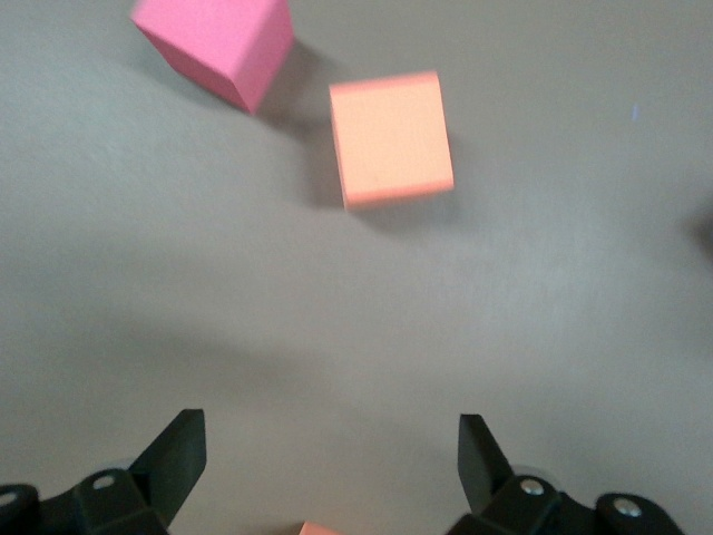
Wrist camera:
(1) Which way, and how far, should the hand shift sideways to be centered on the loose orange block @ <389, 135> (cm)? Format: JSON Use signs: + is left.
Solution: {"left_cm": -2.6}
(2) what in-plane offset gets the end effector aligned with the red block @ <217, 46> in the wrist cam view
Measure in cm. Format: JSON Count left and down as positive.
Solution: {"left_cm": 6.5, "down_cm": -17.6}
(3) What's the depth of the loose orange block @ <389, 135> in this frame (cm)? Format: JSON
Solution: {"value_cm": 23.4}
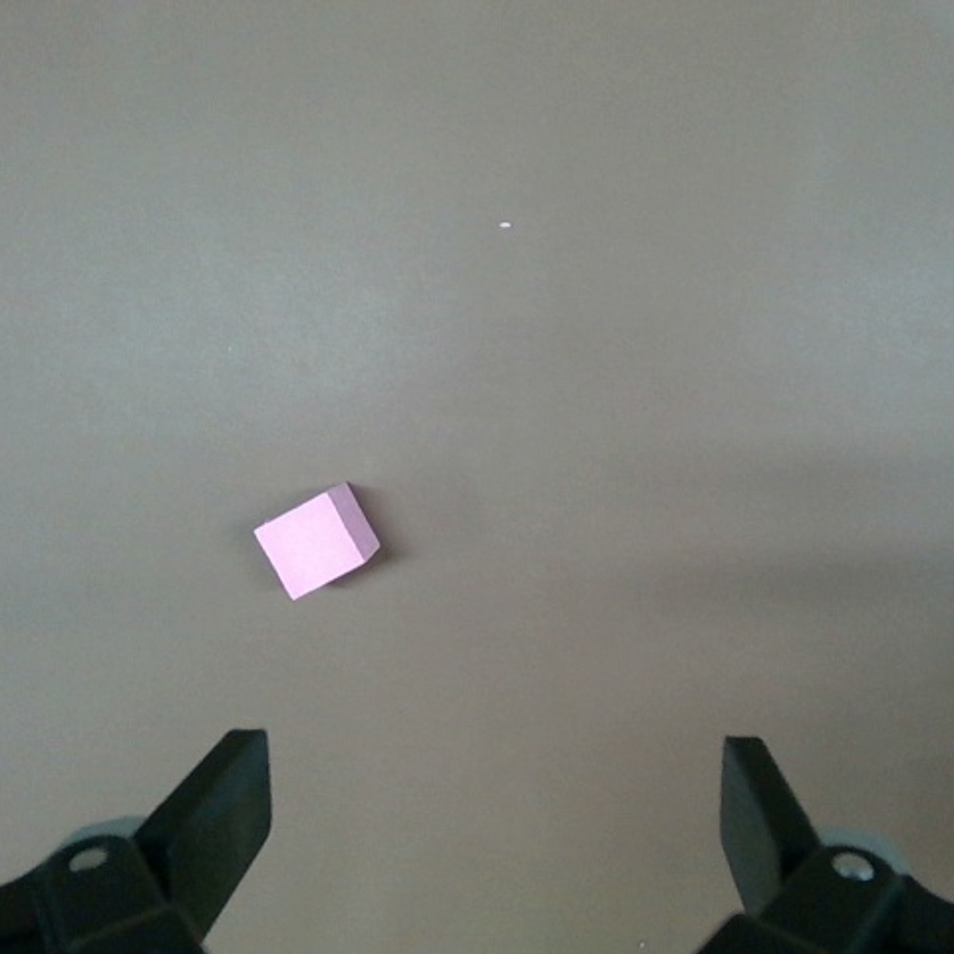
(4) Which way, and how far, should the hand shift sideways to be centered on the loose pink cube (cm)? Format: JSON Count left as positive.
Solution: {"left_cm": 15.7}
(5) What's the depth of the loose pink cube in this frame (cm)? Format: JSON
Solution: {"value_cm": 56.2}
